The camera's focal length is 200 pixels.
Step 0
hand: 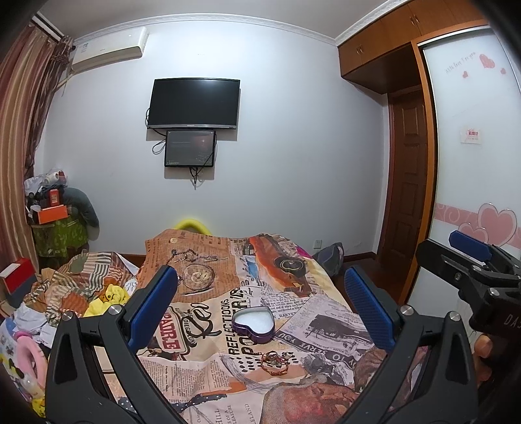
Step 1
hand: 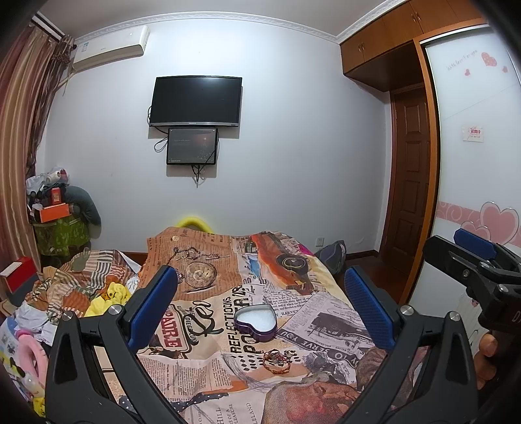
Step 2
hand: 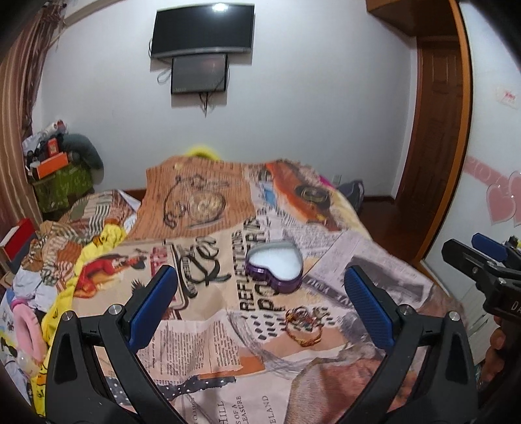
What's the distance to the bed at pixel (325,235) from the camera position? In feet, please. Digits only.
1.4
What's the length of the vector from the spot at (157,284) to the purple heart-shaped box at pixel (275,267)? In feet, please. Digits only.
0.9
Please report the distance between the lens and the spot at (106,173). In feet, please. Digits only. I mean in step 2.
4.3
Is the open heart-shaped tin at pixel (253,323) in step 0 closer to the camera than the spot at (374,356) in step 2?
no
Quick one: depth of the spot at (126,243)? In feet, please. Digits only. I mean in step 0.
4.8
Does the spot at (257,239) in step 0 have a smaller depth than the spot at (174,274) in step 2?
no
